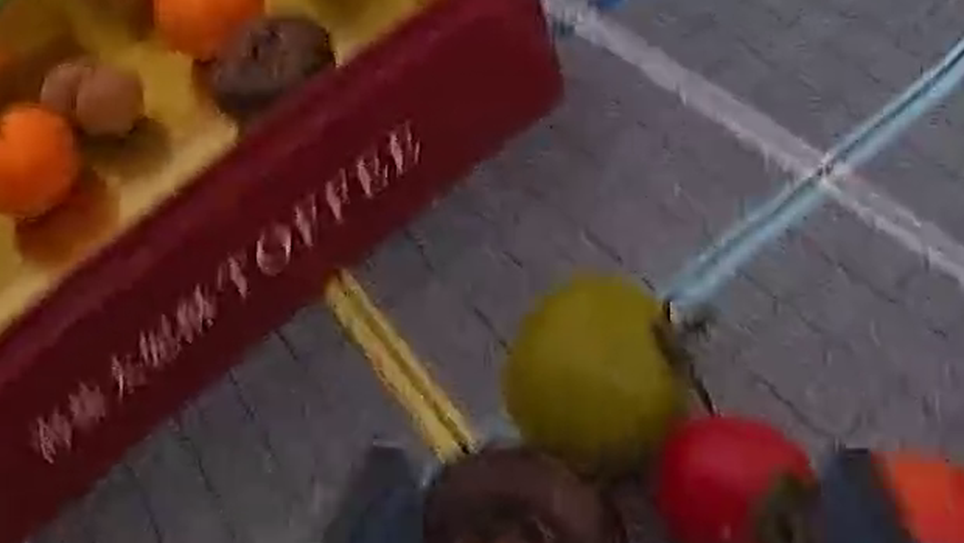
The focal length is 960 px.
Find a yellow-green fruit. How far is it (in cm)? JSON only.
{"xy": [596, 369], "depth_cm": 17.0}
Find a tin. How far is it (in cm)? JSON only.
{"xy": [251, 260], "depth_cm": 21.6}
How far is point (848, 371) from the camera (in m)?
0.196
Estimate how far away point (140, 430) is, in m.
0.210
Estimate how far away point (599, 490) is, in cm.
16.3
